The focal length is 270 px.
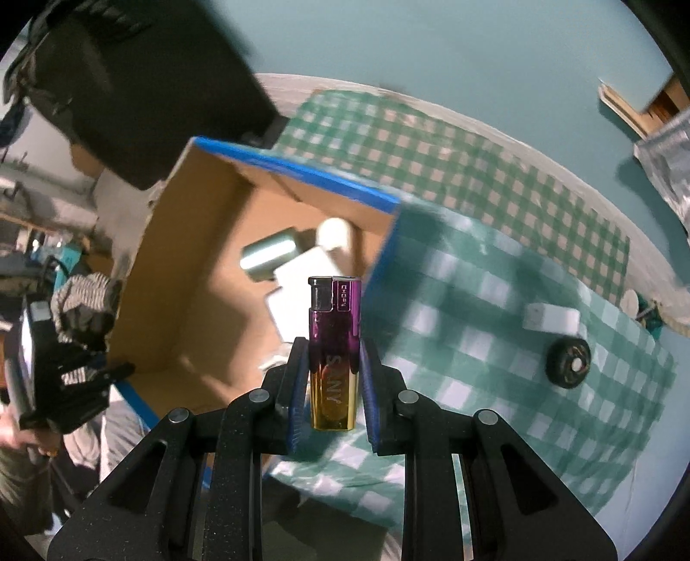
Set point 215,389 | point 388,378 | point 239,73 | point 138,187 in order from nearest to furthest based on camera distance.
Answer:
point 388,378 < point 215,389 < point 239,73 < point 138,187

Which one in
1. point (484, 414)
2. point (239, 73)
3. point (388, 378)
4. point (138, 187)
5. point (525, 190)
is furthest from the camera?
point (138, 187)

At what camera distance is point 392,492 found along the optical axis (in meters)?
0.237

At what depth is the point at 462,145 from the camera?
1.885 feet

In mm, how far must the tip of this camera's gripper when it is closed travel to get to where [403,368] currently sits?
158

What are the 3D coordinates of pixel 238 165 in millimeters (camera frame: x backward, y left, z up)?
(-257, 104, 123)

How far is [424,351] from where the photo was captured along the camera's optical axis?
0.840 feet

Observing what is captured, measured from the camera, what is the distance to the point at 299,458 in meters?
0.267

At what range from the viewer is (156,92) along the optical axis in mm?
472

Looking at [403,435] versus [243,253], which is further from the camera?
[243,253]

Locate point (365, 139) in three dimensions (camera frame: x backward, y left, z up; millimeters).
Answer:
(-665, -86, 387)

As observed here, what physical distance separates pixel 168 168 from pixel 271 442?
0.878 m

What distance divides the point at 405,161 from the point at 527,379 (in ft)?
1.933

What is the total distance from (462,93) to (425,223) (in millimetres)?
492

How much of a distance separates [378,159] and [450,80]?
295 millimetres

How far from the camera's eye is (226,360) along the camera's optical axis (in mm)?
302

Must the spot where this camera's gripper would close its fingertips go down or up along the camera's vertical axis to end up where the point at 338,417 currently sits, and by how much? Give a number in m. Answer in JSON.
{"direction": "down", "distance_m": 0.030}

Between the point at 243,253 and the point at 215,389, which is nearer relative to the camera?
the point at 243,253

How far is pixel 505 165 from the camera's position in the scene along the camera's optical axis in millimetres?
541

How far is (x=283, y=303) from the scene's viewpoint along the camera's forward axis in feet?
0.837

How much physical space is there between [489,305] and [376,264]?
15.5cm

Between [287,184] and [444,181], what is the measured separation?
1.619 ft

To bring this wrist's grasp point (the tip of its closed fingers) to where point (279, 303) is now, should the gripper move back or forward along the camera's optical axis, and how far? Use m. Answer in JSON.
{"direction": "forward", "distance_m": 0.127}

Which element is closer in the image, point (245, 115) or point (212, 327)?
point (212, 327)

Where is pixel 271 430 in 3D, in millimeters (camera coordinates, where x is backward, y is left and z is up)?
(-64, 17, -42)

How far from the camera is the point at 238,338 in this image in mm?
302

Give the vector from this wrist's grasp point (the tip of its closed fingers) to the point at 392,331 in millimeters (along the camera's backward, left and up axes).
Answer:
(-137, -59, -17)
